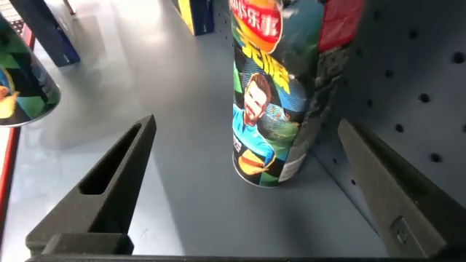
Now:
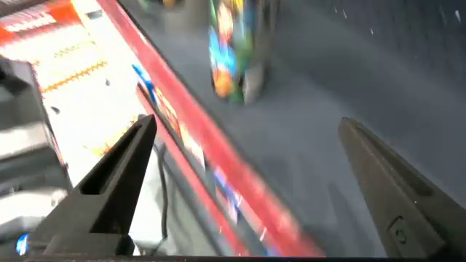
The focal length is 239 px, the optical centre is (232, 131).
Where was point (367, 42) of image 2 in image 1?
[340, 187]
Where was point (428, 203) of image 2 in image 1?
on the gripper
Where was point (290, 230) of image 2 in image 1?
out of view
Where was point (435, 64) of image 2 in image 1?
out of view
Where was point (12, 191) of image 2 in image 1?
out of view
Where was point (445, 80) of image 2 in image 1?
out of view
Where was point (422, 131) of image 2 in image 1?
out of view
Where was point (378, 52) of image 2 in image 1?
[354, 211]
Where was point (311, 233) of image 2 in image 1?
out of view
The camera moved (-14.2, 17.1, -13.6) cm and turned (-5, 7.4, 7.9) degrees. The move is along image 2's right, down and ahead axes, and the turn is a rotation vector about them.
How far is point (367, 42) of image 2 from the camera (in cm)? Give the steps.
Match in image 1: (340, 187)
Lens distortion: small
With the camera's turn undone = (340, 187) rotated by (5, -7.4, -7.9) degrees = (308, 151)
Parallax in y = 151 - 42 = 109 px
Pixels from centre = 151 - 131 = 20 px
Depth = (focal length × move down - pixels from centre × move ahead) / parallax = (239 × 17.1 - 20 × (-13.6)) / 109 = (4086.9 - (-272)) / 109 = 4358.9 / 109 = 40.0 cm
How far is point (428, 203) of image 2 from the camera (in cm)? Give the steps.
Match in image 1: it moves with the camera, so can't triangulate
Depth ≈ 7.3 cm
